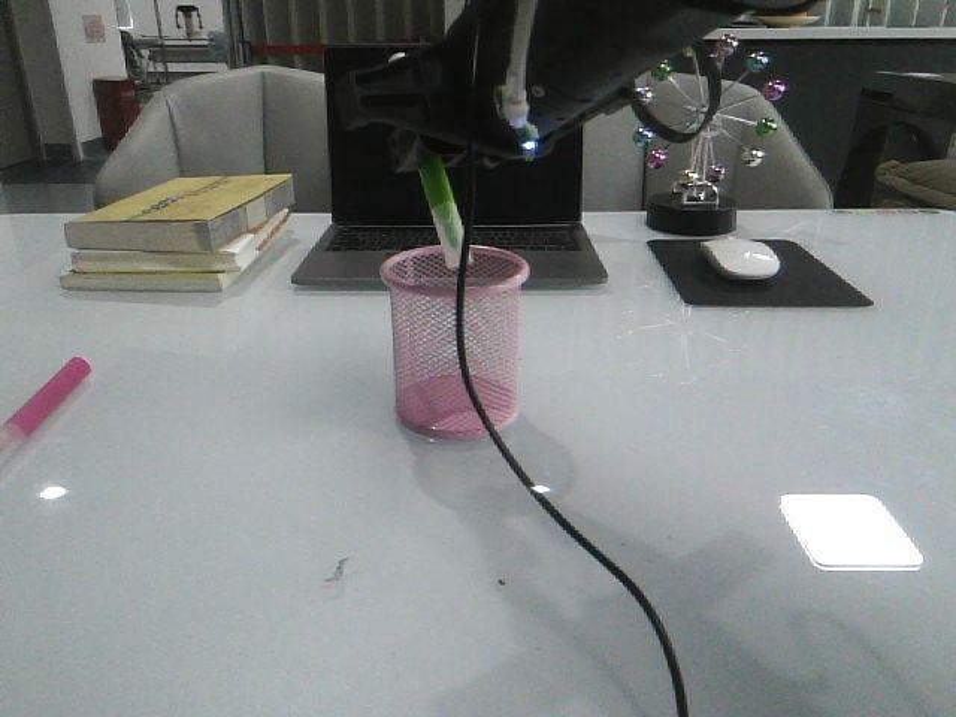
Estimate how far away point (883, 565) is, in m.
0.345
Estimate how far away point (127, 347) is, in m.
0.581
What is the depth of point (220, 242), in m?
0.691
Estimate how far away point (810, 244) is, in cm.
83.3
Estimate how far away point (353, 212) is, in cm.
88.5
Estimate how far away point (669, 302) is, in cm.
65.9
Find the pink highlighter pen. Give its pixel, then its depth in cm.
(26, 418), 44.4 cm
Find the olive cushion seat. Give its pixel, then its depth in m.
(932, 182), 1.553 m
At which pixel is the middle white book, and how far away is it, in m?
(236, 256), 0.701 m
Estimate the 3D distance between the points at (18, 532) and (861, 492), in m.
0.440
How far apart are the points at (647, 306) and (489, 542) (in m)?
0.352
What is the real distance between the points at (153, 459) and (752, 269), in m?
0.533
